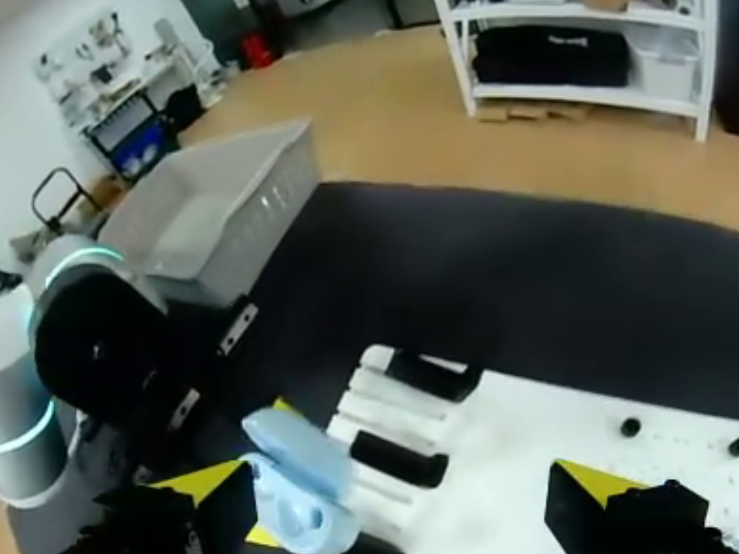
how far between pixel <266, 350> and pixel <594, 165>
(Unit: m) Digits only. 1.501
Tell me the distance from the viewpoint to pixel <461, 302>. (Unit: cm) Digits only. 31.1
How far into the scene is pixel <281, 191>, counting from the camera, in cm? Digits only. 44.3
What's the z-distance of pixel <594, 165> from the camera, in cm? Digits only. 137.9
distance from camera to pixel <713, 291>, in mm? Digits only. 228
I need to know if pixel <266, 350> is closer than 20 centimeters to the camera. no
